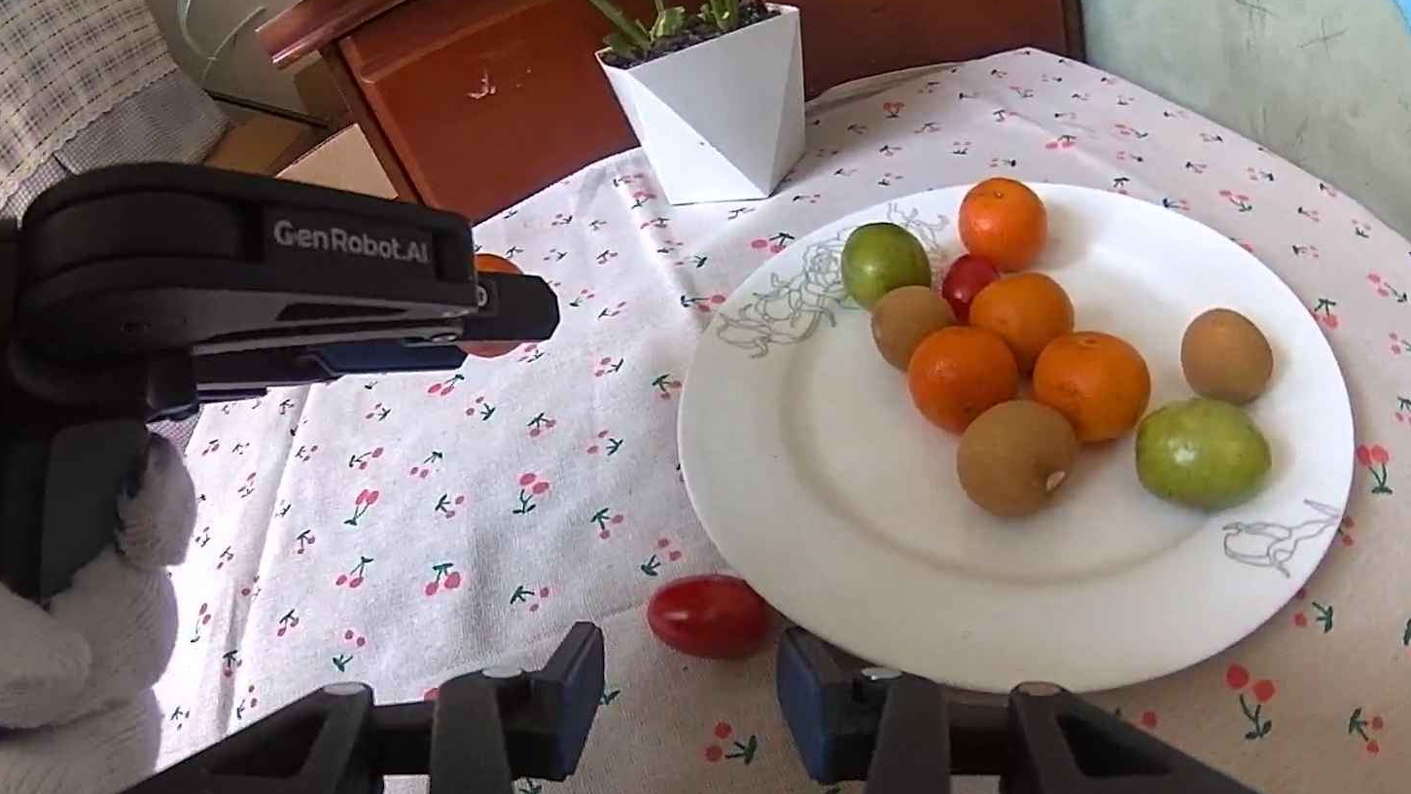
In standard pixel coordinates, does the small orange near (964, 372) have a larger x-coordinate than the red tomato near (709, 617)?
yes
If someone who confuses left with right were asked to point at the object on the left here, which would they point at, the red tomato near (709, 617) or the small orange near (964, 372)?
the small orange
